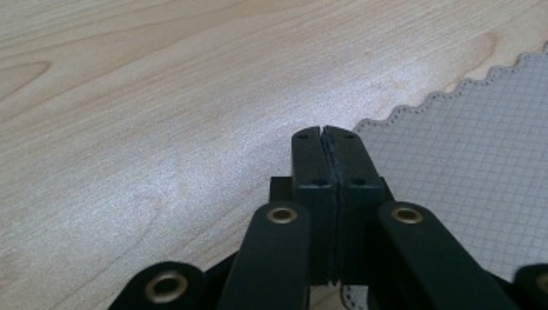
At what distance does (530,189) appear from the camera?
0.368 feet

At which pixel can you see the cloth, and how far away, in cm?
(517, 144), 11.7 cm

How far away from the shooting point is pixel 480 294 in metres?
0.053

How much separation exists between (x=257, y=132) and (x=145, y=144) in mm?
36

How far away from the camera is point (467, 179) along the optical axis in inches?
4.47

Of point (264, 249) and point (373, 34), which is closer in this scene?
point (264, 249)

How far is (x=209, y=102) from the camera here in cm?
12.3

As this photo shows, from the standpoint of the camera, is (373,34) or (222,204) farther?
(373,34)

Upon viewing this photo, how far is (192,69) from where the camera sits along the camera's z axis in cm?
12.7

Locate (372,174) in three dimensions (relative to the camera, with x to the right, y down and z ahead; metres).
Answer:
(0.022, 0.004, 0.080)

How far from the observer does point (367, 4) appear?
13.8 cm

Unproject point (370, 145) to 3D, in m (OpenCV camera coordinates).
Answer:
(0.032, -0.003, 0.118)

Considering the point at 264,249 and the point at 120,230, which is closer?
the point at 264,249

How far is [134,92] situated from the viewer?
124mm

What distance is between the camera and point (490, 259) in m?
0.105

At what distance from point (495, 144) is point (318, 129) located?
5.9cm

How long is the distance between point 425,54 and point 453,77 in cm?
1.3

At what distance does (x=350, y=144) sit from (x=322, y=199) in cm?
1.9
